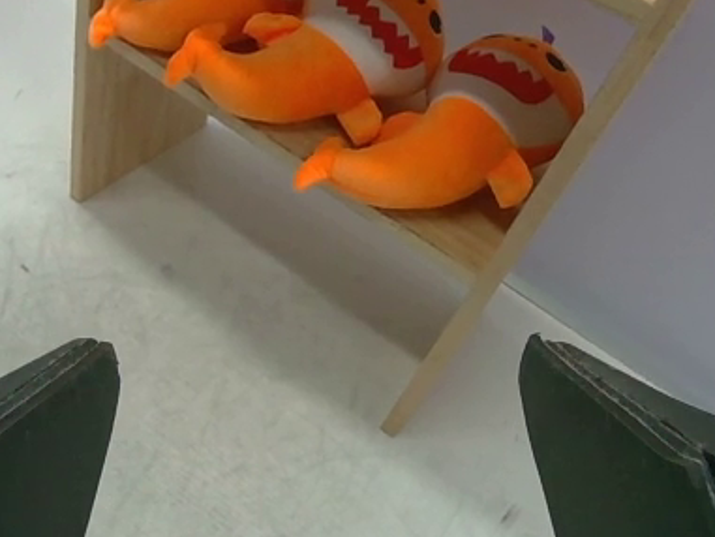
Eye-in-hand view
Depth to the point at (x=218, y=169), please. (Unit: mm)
819
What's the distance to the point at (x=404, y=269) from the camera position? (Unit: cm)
80.6
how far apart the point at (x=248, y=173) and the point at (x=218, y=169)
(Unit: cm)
3.4
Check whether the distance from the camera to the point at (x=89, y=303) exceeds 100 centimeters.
No.
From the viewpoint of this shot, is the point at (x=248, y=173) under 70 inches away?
Yes.
